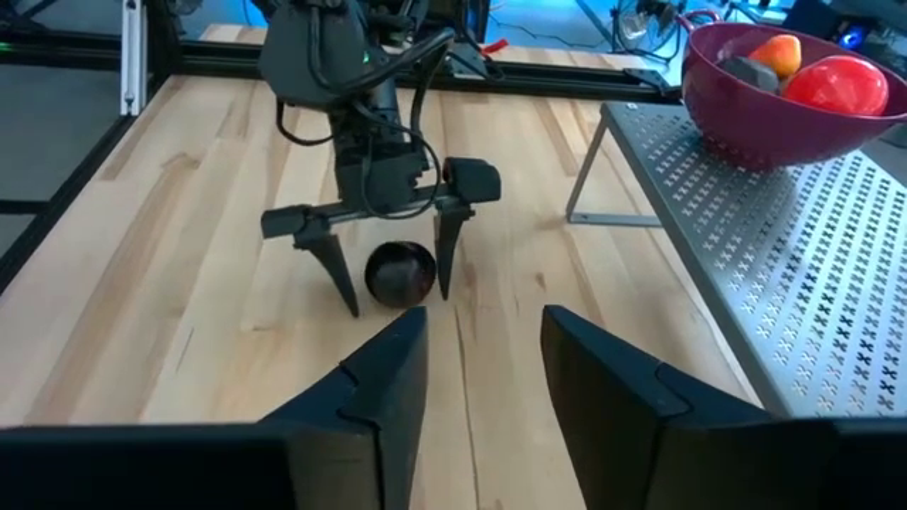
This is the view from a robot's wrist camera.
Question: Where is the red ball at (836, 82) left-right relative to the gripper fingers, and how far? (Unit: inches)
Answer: 9.2 to the right

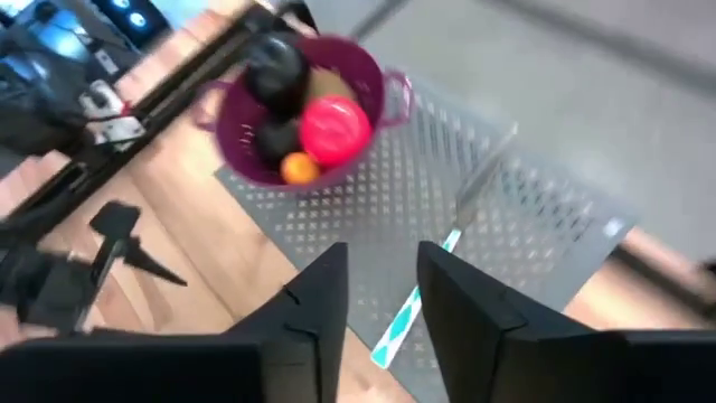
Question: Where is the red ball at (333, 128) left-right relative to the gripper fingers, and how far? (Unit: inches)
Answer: 1.1 to the left

